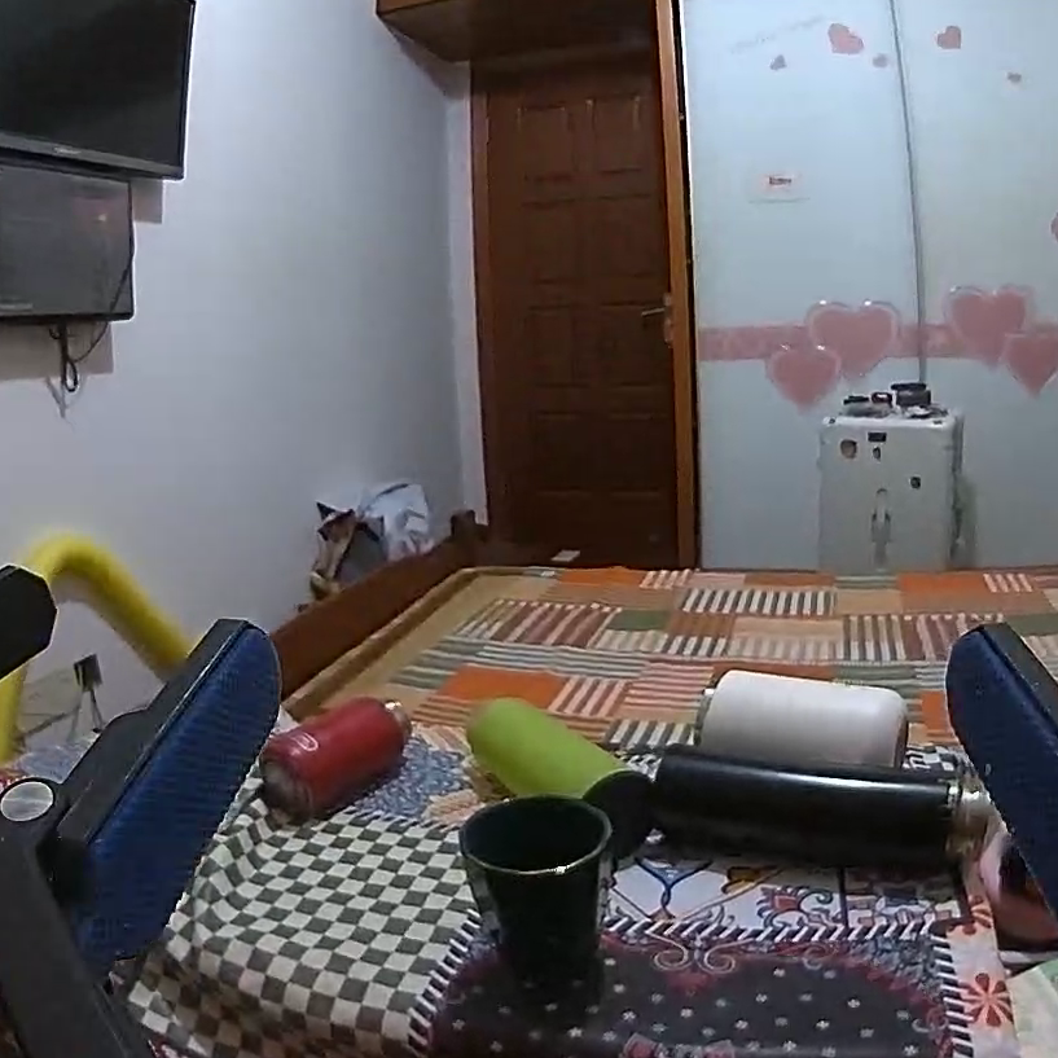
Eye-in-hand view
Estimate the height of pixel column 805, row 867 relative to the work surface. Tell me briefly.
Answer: Measured up from the work surface, pixel column 805, row 867 is at 0.0 centimetres.
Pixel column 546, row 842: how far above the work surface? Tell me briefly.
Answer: Relative to the work surface, the height of pixel column 546, row 842 is 6.5 centimetres.
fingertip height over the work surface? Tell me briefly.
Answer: To bring its tips level with the work surface, the hand must descend 26.7 centimetres.
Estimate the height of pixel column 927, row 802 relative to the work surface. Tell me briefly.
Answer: Measured up from the work surface, pixel column 927, row 802 is at 5.4 centimetres.
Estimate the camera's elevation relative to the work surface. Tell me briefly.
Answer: The camera is 31.4 centimetres above the work surface.
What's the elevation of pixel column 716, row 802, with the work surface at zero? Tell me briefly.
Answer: Relative to the work surface, the height of pixel column 716, row 802 is 4.3 centimetres.
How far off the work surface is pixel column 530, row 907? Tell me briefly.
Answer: Measured up from the work surface, pixel column 530, row 907 is at 6.7 centimetres.
